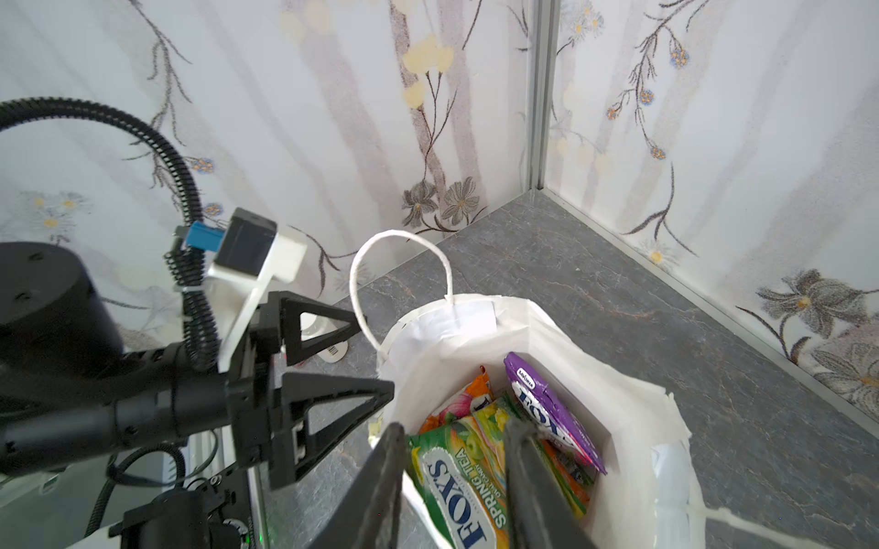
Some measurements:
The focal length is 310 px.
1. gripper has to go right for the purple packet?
yes
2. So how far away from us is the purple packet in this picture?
about 33.7cm
